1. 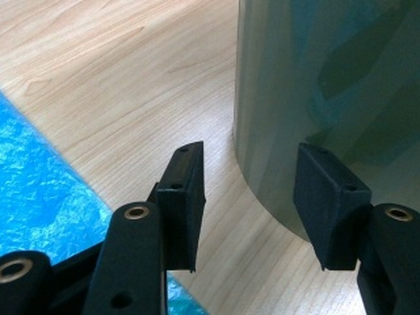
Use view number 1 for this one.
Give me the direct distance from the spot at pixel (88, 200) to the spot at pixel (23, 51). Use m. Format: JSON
{"result_m": 0.147}
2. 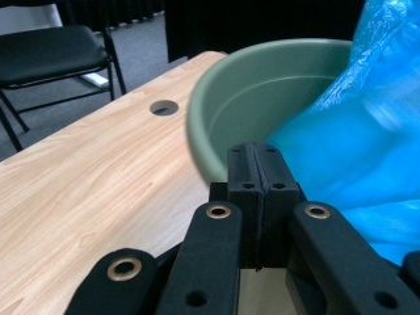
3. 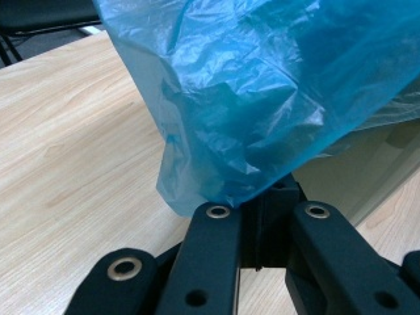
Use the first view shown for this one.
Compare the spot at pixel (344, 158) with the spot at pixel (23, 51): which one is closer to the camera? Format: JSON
{"result": "spot at pixel (344, 158)"}
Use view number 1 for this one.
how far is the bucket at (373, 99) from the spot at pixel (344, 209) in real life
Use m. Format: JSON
{"result_m": 0.038}
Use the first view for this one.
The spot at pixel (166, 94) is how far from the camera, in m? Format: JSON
{"result_m": 0.215}
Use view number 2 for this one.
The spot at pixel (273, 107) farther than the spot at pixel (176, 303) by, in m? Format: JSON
{"result_m": 0.199}
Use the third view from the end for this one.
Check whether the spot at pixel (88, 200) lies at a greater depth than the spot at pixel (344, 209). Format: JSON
{"result": true}
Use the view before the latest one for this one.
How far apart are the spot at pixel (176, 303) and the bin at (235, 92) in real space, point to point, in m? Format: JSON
{"result_m": 0.188}
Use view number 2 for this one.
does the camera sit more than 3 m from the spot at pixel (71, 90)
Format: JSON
{"result": false}
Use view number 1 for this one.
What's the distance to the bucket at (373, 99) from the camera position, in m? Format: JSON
{"result_m": 0.086}
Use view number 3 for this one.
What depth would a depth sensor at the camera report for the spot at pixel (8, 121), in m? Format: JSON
{"result_m": 0.322}
